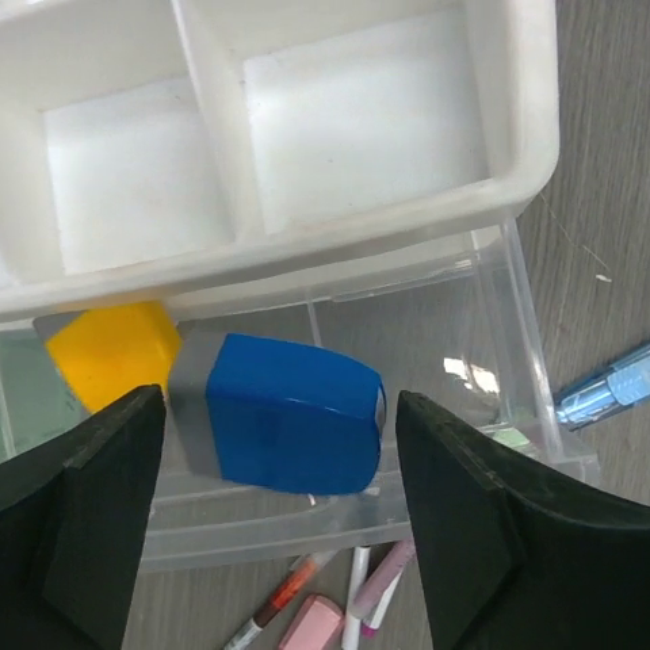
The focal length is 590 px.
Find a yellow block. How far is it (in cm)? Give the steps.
Position in the image: (115, 352)
Opposite edges: (57, 368), (178, 334)
Size in pixels = √((178 - 57)² + (368 - 334)²) = 126 px
Actual size ≈ 4.7 cm
Depth = focal length × actual size / size in pixels = 590 × 4.7 / 126 = 22.0 cm
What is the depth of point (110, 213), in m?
0.16
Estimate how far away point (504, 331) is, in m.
0.34
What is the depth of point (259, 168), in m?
0.15
